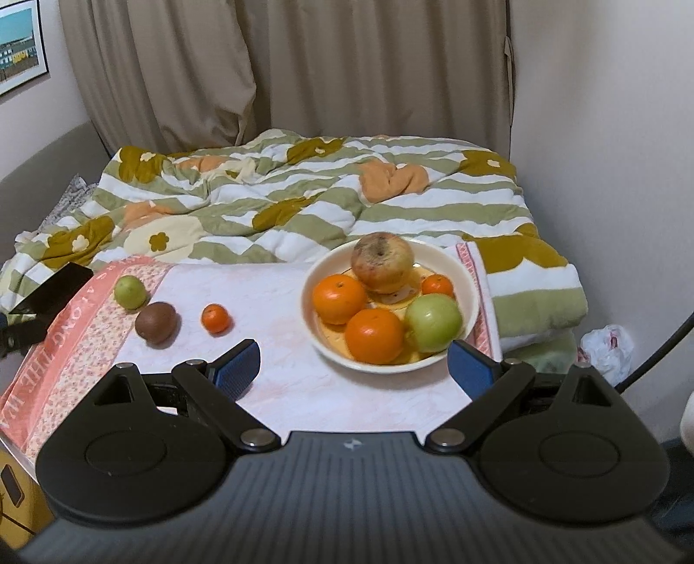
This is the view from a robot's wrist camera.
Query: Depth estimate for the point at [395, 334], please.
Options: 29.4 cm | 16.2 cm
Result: 29.4 cm
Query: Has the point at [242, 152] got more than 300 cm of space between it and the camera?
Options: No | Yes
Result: No
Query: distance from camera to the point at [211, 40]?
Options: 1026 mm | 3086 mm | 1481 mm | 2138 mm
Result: 1026 mm
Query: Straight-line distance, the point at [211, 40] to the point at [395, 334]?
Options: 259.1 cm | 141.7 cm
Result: 141.7 cm
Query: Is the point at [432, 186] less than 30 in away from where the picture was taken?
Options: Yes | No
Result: No
